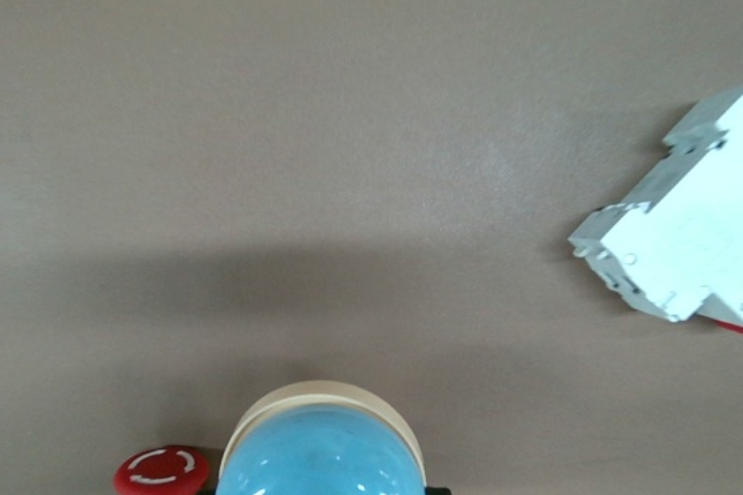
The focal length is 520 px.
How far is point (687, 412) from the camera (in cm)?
22.5
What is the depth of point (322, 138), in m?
0.212
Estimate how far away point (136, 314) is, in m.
0.230
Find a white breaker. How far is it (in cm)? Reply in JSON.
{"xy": [691, 244], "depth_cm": 17.9}
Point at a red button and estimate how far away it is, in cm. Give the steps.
Position in the image: (157, 482)
Opposite edges: (117, 492), (207, 470)
Size in pixels = sqrt((207 - 117)^2 + (492 - 470)^2) = 93 px
Physical size: about 3.7 cm
Distance = focal length * physical size / size in pixels = 520 * 3.7 / 93 = 20.7 cm
